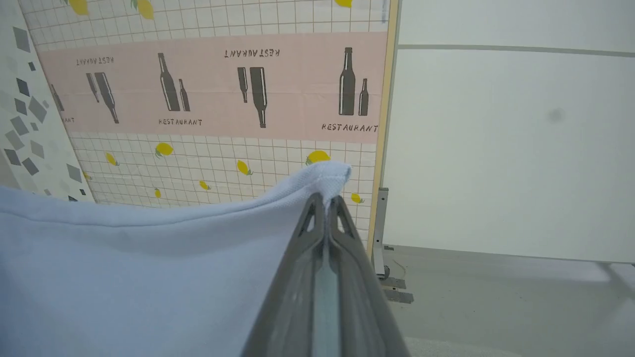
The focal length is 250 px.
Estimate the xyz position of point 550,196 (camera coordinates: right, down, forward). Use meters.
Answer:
(0.878, 0.072, 0.905)

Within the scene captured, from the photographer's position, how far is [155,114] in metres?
0.86

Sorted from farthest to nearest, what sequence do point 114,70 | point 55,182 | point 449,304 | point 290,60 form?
1. point 55,182
2. point 449,304
3. point 114,70
4. point 290,60

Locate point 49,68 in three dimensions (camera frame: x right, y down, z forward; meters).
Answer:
(-0.996, -0.404, 0.851)

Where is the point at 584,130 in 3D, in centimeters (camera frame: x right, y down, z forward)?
(89.8, -15.9, 79.5)

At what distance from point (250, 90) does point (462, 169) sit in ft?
2.65

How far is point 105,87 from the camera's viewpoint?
0.84 meters

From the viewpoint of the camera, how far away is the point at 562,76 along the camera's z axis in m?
0.75

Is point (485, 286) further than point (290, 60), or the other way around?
point (485, 286)

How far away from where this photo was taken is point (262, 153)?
0.85 metres

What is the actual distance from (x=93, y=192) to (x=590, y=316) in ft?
6.91

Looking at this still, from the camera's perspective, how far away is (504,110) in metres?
0.82

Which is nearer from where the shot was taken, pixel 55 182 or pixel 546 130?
pixel 546 130

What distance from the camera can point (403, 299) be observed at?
95.2 cm

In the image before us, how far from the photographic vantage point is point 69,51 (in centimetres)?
80.7

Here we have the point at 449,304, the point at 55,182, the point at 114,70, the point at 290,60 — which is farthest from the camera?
the point at 55,182

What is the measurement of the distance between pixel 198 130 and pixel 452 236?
3.591ft

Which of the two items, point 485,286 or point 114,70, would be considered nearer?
point 114,70

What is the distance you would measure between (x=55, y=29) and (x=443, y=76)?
1328 mm

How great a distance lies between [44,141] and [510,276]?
210.2 cm

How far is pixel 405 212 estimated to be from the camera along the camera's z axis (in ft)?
3.43

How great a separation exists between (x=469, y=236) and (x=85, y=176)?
170.3 cm

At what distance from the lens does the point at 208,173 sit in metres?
0.93
